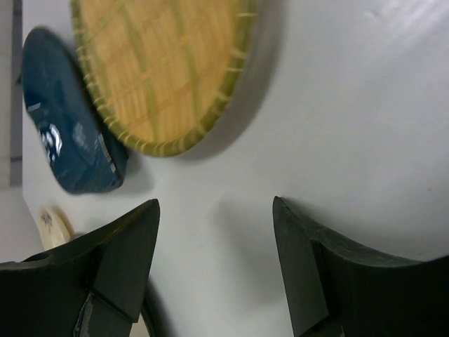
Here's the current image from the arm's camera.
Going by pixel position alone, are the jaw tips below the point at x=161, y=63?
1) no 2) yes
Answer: 2) yes
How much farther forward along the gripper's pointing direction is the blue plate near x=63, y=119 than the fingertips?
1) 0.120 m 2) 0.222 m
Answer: 1) 0.120 m
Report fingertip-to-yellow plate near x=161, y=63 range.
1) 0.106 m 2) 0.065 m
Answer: 1) 0.106 m
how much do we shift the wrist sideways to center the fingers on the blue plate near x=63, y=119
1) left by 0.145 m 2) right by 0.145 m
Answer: 1) left by 0.145 m
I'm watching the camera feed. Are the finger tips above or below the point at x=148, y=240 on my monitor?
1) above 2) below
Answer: 1) above
